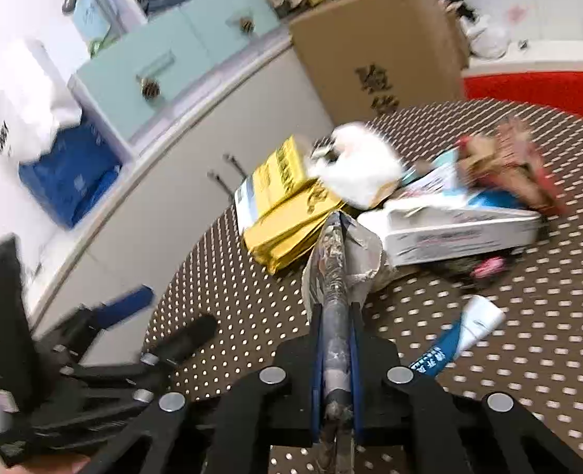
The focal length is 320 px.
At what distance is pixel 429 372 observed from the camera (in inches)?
6.72

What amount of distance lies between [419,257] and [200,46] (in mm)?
926

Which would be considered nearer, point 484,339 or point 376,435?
point 376,435

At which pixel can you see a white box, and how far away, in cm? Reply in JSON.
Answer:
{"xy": [460, 231], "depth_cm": 17.7}

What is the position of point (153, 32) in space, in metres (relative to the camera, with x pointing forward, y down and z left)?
(0.701, -0.551, 0.402)

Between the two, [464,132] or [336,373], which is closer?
[336,373]

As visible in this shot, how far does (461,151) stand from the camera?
0.683 feet

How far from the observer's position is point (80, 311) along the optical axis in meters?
0.217

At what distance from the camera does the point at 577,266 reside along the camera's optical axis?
152 mm

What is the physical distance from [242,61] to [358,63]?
38.3 cm

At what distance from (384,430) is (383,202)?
0.215 metres

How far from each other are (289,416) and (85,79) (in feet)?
2.764

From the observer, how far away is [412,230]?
191 millimetres

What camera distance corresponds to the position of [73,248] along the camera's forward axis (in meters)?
0.550

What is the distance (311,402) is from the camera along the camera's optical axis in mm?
70

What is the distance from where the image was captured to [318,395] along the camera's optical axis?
0.073m

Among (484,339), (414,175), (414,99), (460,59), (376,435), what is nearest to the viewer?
(376,435)

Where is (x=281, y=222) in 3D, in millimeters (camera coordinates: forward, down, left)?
(273, -12, 8)
